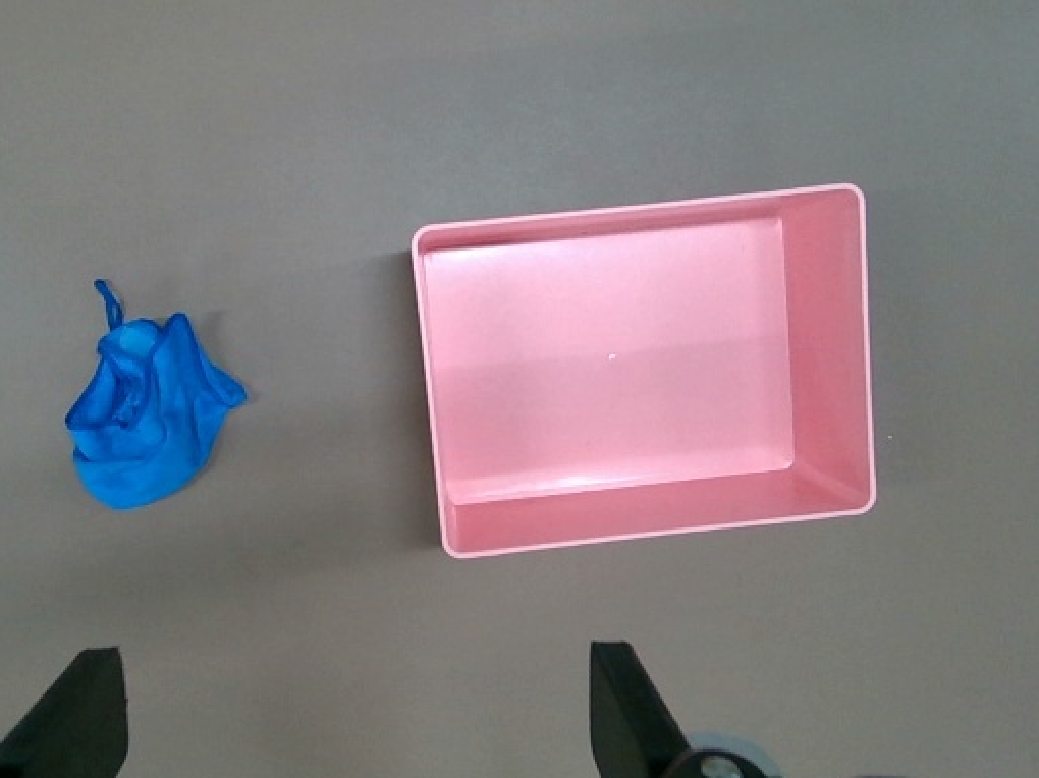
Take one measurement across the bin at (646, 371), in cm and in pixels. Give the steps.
Real span ~ 33.2 cm
Edge pixels: (429, 393), (869, 349)
Span in pixels = sqrt((869 - 429)**2 + (393 - 349)**2) = 442 px
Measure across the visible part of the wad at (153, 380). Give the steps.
Real span ~ 17.1 cm
Edge pixels: (103, 502), (181, 314)
Span in pixels = sqrt((181 - 103)**2 + (502 - 314)**2) = 204 px
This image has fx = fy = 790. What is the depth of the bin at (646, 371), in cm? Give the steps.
Depth = focal length * real span / span in pixels = 790 * 33.2 / 442 = 59.3 cm
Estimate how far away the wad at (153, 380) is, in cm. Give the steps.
Depth = focal length * real span / span in pixels = 790 * 17.1 / 204 = 66.2 cm
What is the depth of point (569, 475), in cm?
66.8
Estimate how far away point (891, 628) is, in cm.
69.1
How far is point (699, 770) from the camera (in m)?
0.105
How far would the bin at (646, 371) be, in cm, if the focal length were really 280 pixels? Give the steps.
Depth = focal length * real span / span in pixels = 280 * 33.2 / 442 = 21.0 cm
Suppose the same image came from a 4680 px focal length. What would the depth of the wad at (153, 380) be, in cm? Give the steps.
Depth = focal length * real span / span in pixels = 4680 * 17.1 / 204 = 392.3 cm
